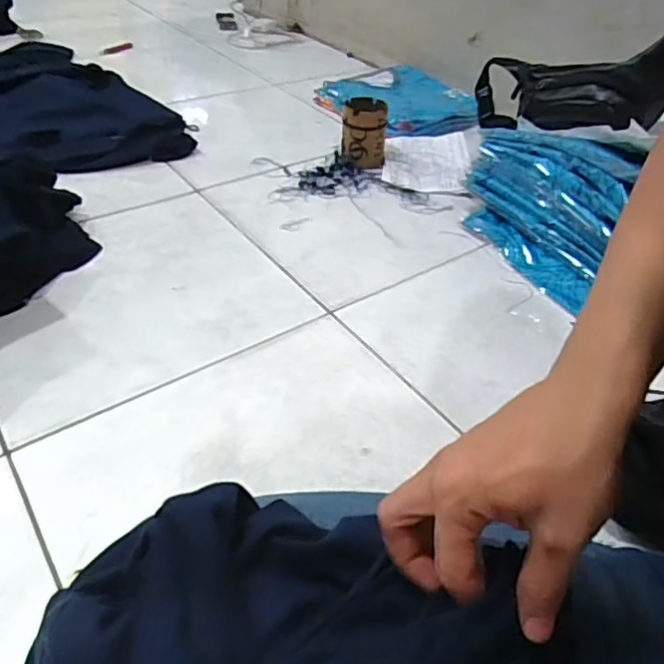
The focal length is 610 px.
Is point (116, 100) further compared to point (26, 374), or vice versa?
point (116, 100)

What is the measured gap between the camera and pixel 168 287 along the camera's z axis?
0.848 meters

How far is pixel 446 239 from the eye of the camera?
0.946 meters

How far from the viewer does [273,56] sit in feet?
5.223

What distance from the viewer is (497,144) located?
92.3 cm

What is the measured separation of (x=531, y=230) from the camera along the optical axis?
90.8cm

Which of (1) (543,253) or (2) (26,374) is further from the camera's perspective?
(1) (543,253)

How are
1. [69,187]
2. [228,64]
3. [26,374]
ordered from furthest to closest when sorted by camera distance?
[228,64] > [69,187] > [26,374]

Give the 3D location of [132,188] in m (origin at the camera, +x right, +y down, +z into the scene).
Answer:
(-0.336, -0.248, 1.038)

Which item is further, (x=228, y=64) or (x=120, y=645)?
(x=228, y=64)

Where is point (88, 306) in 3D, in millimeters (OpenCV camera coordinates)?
(-312, -37, 804)

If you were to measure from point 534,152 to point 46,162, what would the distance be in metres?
0.797

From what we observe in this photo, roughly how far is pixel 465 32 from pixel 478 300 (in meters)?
0.772

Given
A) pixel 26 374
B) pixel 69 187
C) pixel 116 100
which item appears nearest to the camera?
pixel 26 374

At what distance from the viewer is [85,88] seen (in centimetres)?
128.1

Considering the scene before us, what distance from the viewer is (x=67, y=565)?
1.834 feet

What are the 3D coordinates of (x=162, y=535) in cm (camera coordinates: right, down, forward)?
(-9.7, 11.6, 37.0)

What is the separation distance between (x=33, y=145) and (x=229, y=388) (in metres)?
0.642

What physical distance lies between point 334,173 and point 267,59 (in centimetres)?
66.4

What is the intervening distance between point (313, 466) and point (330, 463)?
0.059 ft

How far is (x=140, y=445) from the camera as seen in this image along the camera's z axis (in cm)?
64.7

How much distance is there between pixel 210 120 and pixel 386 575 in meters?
1.071

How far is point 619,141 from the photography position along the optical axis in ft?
2.732
